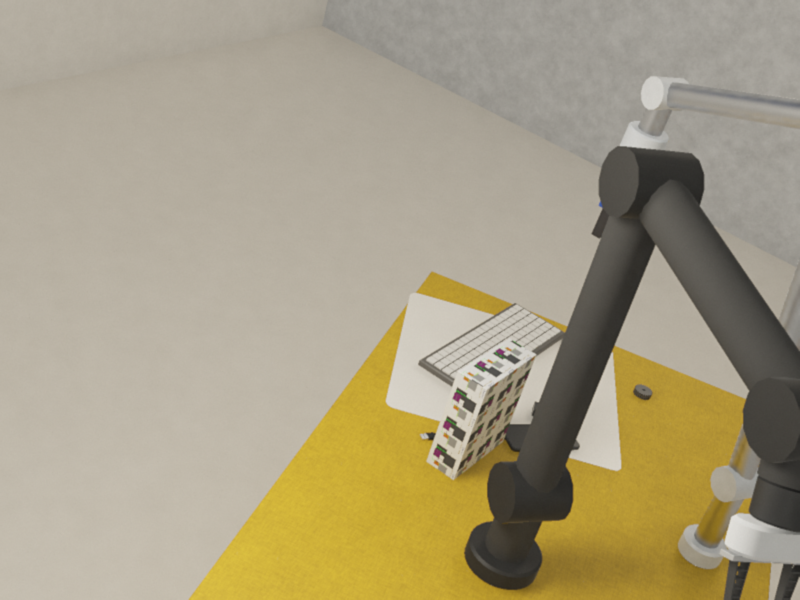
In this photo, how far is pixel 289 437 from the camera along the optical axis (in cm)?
322.3

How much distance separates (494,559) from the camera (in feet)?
5.557

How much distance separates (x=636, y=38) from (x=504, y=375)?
146.73 inches

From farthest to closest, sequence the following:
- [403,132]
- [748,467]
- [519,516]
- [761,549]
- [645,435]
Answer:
1. [403,132]
2. [645,435]
3. [748,467]
4. [519,516]
5. [761,549]

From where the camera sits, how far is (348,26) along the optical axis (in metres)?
6.083

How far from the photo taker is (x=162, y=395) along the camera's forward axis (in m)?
3.236

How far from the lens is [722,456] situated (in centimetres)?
213.5

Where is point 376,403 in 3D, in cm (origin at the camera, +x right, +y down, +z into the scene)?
(-4.2, 18.4, 200.1)

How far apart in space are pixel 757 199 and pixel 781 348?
4091 mm

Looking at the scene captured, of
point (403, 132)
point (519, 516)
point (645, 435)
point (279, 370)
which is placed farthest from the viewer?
point (403, 132)

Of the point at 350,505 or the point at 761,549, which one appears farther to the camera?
the point at 350,505

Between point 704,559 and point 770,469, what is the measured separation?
698mm

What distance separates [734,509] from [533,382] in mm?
503

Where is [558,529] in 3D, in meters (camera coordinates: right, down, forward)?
(0.259, 0.375, 1.841)

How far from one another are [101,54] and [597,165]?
2.375m

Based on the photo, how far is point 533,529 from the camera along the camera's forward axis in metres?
1.666

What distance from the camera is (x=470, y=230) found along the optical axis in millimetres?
4585

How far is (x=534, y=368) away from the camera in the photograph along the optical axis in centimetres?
222.5

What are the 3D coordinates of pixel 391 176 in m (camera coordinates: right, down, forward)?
(-0.036, -0.528, 4.820)

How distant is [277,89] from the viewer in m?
5.293

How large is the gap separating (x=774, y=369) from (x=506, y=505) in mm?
537

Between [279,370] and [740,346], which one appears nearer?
[740,346]

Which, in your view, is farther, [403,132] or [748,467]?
[403,132]
